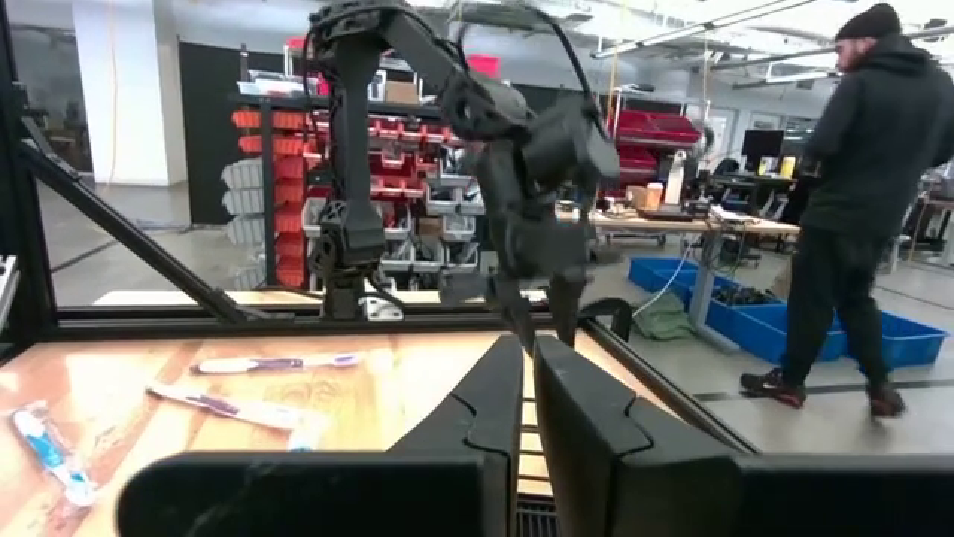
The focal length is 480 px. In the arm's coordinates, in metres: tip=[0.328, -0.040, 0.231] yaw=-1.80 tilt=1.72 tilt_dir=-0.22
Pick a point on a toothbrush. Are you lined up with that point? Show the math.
Toothbrush: at (81, 491)
Spot straight below the gripper: below the image
Offset right in the image ≈ -0.292 m
Offset up in the image ≈ 0.207 m
Image right, in the arm's axes = (cos(yaw), sin(yaw)) = (cos(-1.80), sin(-1.80)) = (-0.227, -0.974)
Image up, in the arm's axes = (-sin(yaw), cos(yaw)) = (0.974, -0.227)
Move = offset right * image right + offset up * image up = -0.292 * (-0.227, -0.974) + 0.207 * (0.974, -0.227) = (0.268, 0.237) m
New position = tip + move = (0.328, -0.040) + (0.268, 0.237) = (0.596, 0.197) m
Length of the move = sqrt(0.268^2 + 0.237^2) = 0.358 m
Lined up (within 0.02 m)? 0.358 >= 0.02, so no
